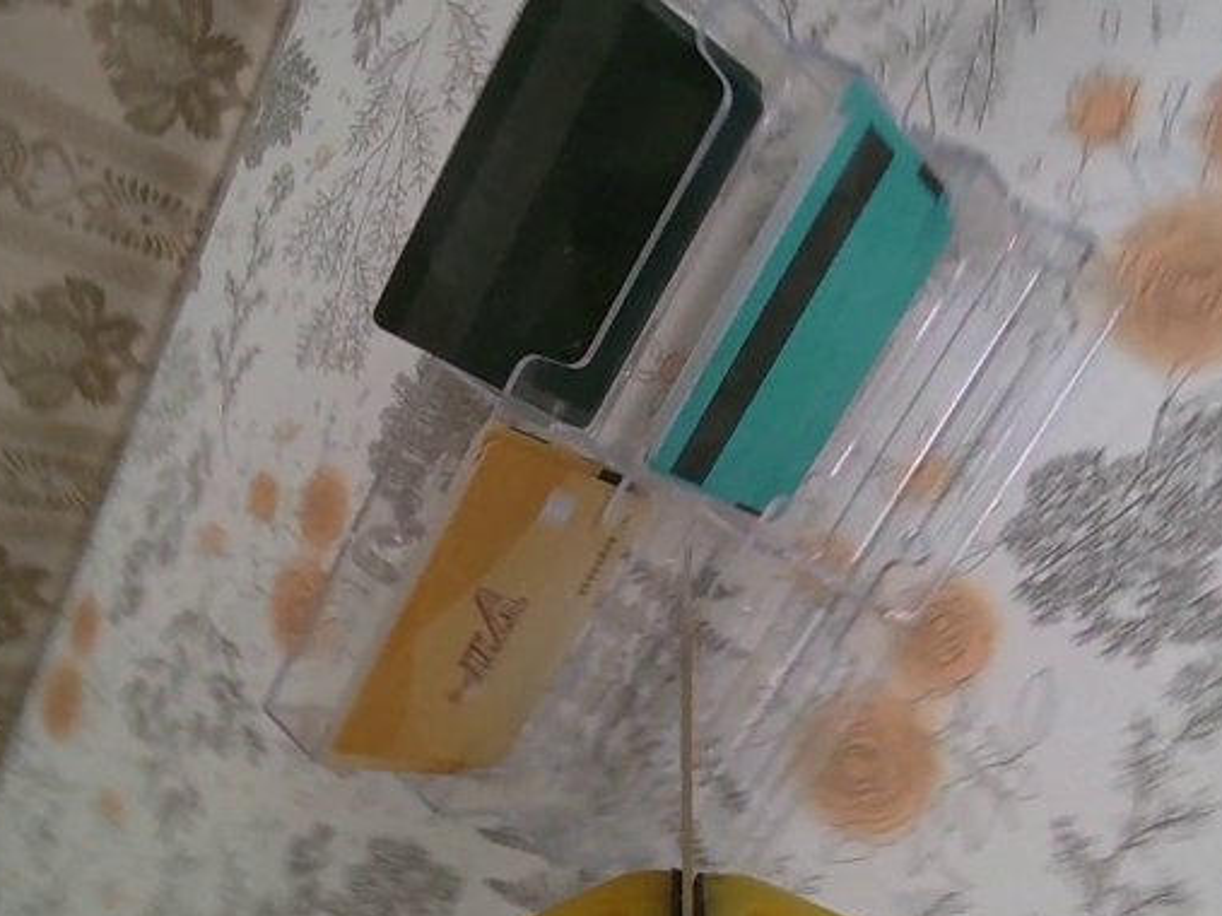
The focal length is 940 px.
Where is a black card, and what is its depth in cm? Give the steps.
Location: (565, 194)
Edges: (461, 133), (682, 252)
Size in the image = sqrt((682 - 461)^2 + (252 - 133)^2) = 251 px
Real size ≈ 5.3 cm
Distance = focal length * real size / size in the image = 940 * 5.3 / 251 = 19.8 cm
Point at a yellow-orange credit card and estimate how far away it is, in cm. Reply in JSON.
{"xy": [476, 635], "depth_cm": 23.1}
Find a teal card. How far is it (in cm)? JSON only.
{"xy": [811, 302], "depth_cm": 21.8}
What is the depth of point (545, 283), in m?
0.21
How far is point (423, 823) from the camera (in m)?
0.34
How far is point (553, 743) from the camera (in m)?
0.31
